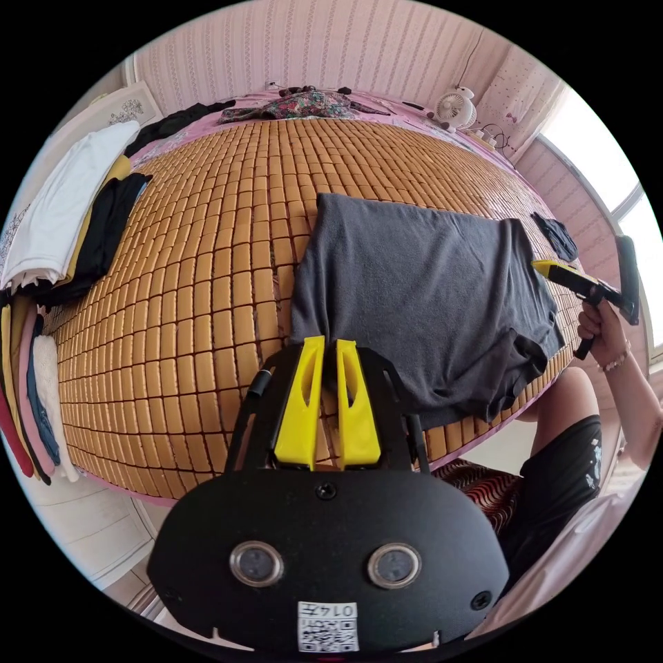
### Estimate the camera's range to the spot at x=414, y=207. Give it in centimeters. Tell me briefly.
From the viewpoint of this photo, the spot at x=414, y=207 is 26.8 centimeters away.

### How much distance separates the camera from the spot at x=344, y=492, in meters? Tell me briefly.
Looking through the camera, the spot at x=344, y=492 is about 0.045 meters away.

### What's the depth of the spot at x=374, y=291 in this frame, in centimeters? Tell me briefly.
From the viewpoint of this photo, the spot at x=374, y=291 is 21.8 centimeters away.

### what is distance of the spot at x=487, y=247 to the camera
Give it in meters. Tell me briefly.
The spot at x=487, y=247 sits 0.278 meters from the camera.

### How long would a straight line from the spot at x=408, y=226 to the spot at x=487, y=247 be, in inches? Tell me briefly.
The estimated distance from the spot at x=487, y=247 to the spot at x=408, y=226 is 7.1 inches.

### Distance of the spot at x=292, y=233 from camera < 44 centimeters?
Yes

